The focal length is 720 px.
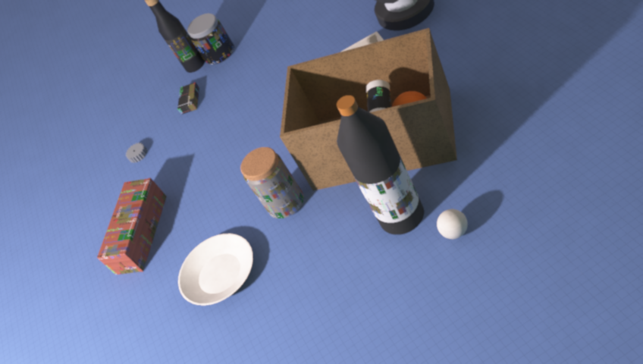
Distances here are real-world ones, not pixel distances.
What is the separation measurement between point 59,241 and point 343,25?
859 mm

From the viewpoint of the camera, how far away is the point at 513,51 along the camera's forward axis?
151.9cm

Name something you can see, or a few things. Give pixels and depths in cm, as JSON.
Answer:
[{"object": "jar", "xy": [211, 39], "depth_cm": 183.2}, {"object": "plate", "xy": [215, 269], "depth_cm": 144.2}, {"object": "gear", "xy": [136, 152], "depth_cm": 175.5}, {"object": "bottle", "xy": [377, 168], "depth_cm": 119.5}]

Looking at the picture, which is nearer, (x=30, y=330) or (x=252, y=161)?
(x=252, y=161)

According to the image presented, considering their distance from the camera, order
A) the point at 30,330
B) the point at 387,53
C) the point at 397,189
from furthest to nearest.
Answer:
the point at 30,330
the point at 387,53
the point at 397,189

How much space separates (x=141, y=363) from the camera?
1.369 metres

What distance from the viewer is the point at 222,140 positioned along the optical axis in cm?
169.2

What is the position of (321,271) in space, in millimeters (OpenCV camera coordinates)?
(1, 168, 1345)

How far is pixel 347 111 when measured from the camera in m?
1.134

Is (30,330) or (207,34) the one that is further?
(207,34)

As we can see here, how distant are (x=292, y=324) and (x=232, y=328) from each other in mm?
123

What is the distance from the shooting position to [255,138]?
5.421 ft

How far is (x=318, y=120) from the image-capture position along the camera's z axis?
5.218 feet

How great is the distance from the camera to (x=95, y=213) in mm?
1699

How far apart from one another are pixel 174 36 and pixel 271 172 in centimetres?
63.8

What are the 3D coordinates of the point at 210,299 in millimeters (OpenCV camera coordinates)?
(-213, 226, 1383)

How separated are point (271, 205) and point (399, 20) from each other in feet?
1.844

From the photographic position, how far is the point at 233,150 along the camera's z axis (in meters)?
1.655
